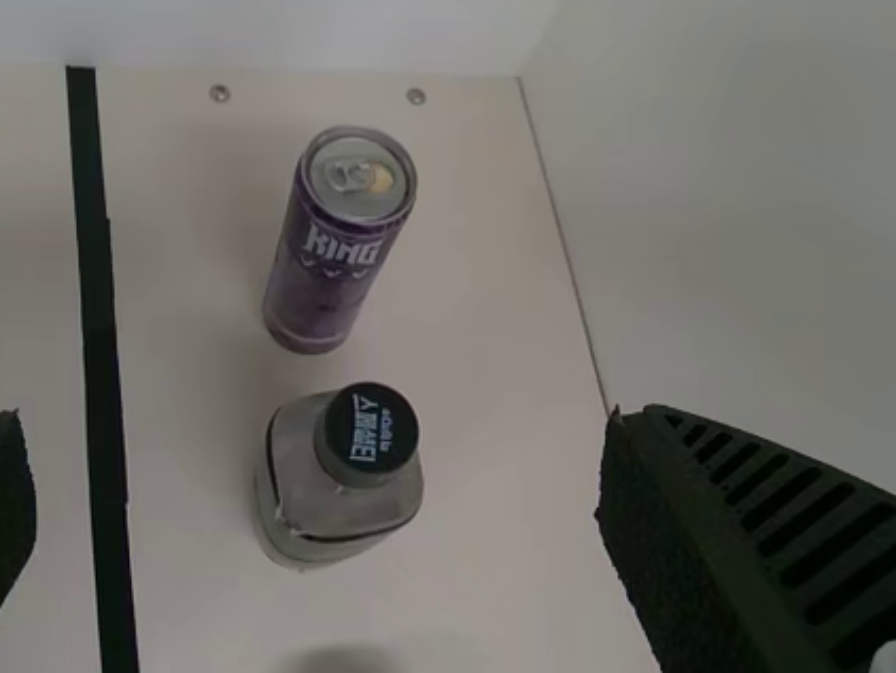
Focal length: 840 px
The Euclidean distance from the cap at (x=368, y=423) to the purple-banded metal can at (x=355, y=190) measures 12 centimeters.
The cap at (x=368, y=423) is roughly 4 centimeters across.
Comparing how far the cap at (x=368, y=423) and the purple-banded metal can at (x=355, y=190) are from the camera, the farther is the purple-banded metal can.
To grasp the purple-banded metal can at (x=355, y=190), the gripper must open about 5 centimeters.
